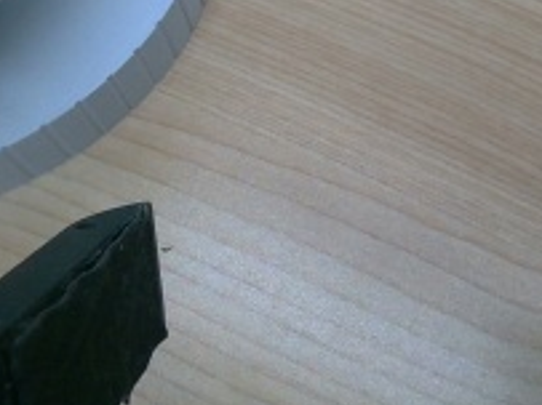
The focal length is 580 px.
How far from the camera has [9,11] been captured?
170 mm

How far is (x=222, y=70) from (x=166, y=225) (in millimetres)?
48

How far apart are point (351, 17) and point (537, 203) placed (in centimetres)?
7.8

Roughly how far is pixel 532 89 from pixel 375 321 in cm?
7.9

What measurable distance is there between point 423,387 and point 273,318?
0.038m

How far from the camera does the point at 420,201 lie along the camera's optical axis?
0.144 metres

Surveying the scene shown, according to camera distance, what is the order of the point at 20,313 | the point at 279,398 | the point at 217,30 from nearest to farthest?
the point at 20,313 → the point at 279,398 → the point at 217,30

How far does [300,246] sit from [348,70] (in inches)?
2.12

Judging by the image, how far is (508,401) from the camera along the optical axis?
0.123 meters

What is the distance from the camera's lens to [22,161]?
0.157m

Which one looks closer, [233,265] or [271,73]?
[233,265]

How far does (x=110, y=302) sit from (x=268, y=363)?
0.064 m

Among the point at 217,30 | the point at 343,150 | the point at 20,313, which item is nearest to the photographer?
the point at 20,313

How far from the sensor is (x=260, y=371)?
0.134m

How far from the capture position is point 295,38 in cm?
17.0

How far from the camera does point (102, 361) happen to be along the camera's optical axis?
0.078 meters

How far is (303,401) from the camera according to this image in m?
0.130

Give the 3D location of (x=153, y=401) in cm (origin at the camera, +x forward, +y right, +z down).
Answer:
(13.5, -2.5, 4.4)

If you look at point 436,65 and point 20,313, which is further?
point 436,65

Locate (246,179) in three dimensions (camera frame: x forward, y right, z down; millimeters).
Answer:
(154, -5, -6)

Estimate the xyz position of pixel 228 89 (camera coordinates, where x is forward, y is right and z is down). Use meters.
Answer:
(0.166, -0.011, -0.032)

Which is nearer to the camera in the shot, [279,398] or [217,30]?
[279,398]

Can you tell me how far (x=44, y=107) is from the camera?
0.507 feet
